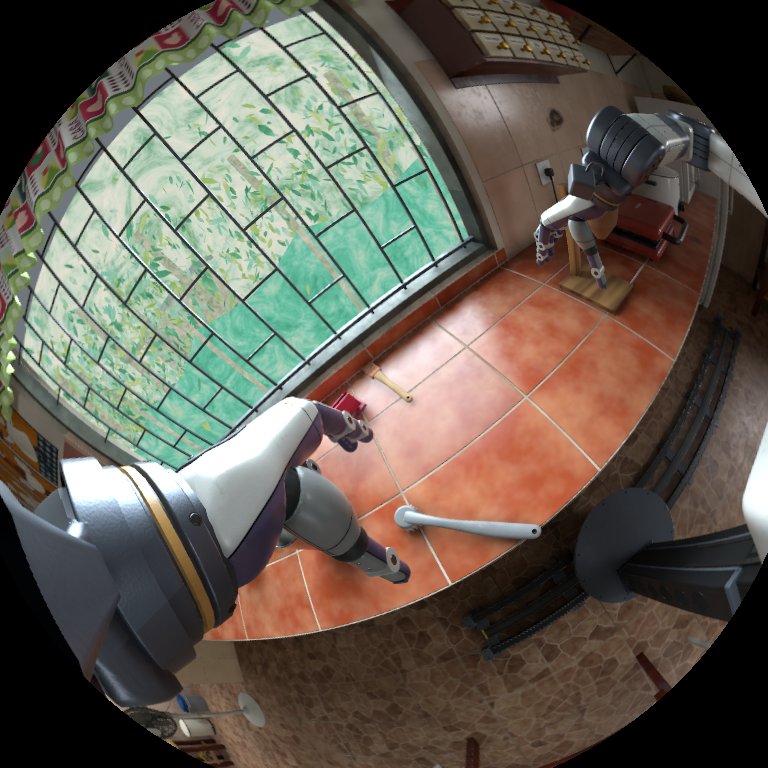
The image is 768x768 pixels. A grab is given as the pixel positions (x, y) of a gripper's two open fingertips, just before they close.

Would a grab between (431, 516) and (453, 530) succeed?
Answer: No

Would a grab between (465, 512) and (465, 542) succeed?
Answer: Yes

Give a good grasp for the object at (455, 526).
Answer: [[465, 539], [468, 515]]

